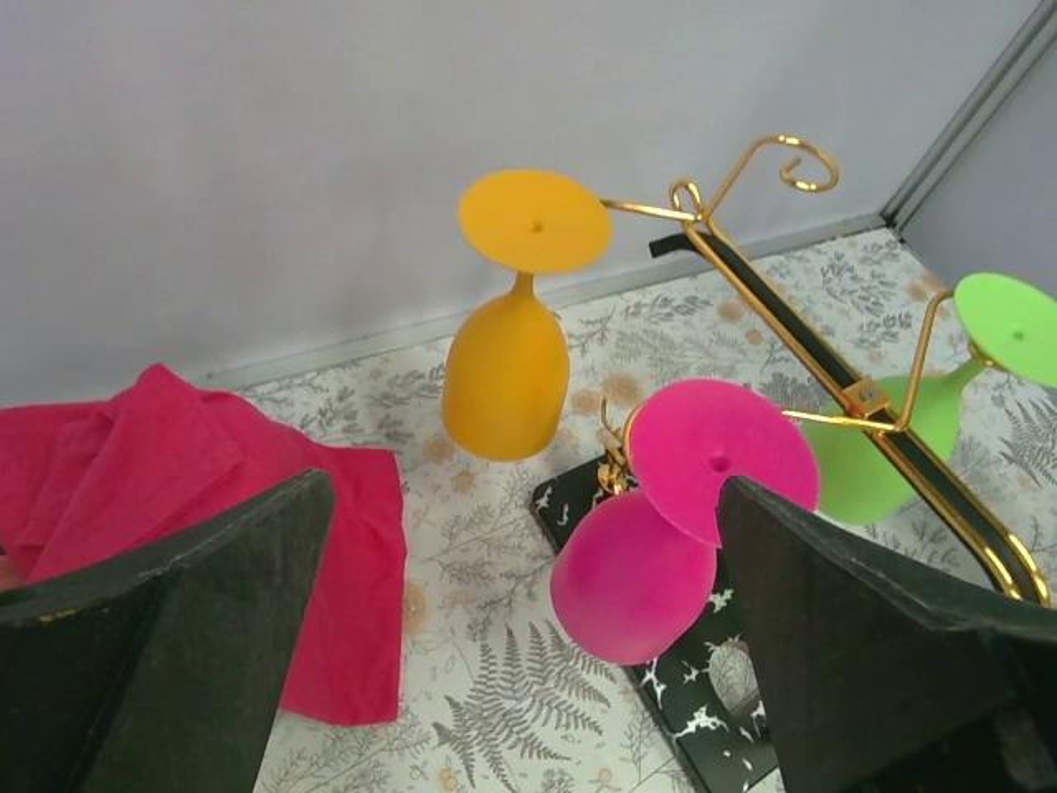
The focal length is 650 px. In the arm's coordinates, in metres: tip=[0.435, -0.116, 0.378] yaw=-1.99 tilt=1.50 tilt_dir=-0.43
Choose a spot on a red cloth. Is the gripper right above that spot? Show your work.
Red cloth: pixel (101, 478)
Spot straight below the gripper: (437, 738)
Error right in the image ≈ -0.214 m
Error up in the image ≈ 0.114 m
Image right, in the arm's axes = (cos(yaw), sin(yaw)) = (cos(-1.99), sin(-1.99)) = (-0.407, -0.913)
Image up, in the arm's axes = (-sin(yaw), cos(yaw)) = (0.913, -0.407)
Move = error right × image right + error up × image up = -0.214 × (-0.407, -0.913) + 0.114 × (0.913, -0.407) = (0.191, 0.149) m
New position = tip + move = (0.435, -0.116) + (0.191, 0.149) = (0.626, 0.033) m
Distance to move = √(0.191² + 0.149²) = 0.242 m
Lined up (within 0.02 m)? 0.242 ≥ 0.02, so no
